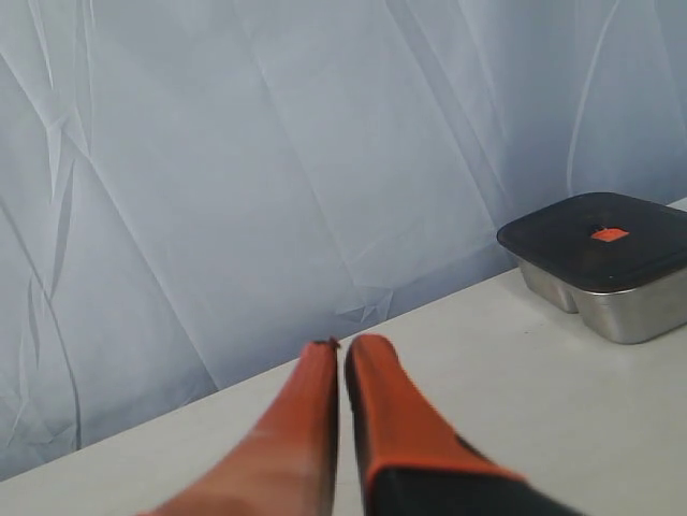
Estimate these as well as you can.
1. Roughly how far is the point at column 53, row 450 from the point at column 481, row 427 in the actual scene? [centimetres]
68.1 cm
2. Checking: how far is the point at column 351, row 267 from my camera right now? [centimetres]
74.0 cm
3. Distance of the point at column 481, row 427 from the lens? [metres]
0.457 m
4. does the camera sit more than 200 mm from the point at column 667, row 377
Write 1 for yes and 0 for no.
1
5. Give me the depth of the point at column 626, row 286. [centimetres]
45.7 cm
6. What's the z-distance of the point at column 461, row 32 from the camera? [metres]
0.655 m
